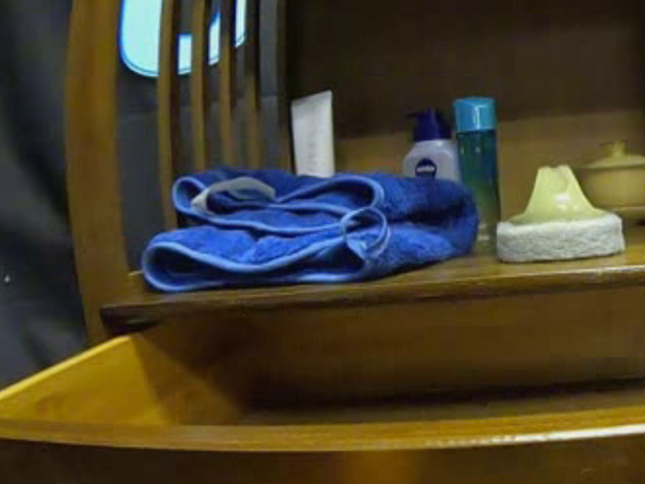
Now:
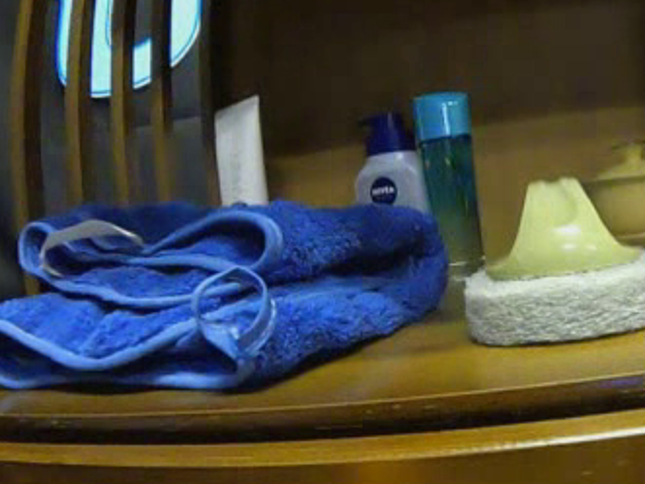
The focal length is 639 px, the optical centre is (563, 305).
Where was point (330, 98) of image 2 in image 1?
[383, 93]
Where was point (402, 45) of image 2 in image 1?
[442, 53]
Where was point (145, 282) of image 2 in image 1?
[285, 218]
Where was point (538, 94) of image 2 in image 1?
[547, 98]
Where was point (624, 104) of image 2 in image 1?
[612, 109]
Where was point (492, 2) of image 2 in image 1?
[514, 24]
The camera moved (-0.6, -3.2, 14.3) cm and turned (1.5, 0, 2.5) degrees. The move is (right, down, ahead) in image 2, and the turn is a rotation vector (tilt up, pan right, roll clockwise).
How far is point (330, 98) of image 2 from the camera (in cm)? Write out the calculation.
In image 1: (383, 93)
Lens distortion: too large to triangulate
Estimated depth ≈ 47.2 cm
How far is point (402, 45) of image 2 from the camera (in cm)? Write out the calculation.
In image 1: (442, 53)
Lens distortion: too large to triangulate
Estimated depth ≈ 46.6 cm
